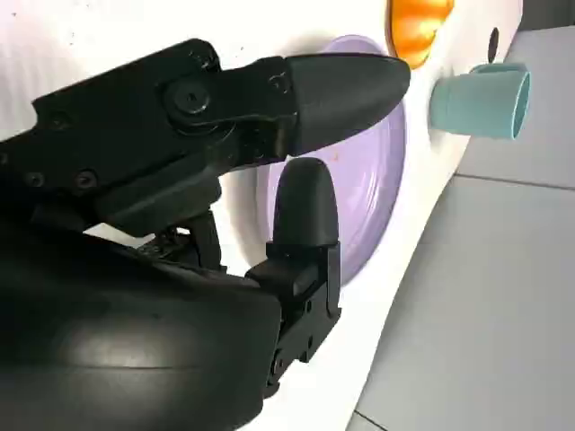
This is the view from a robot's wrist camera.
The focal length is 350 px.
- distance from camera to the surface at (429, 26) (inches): 12.2
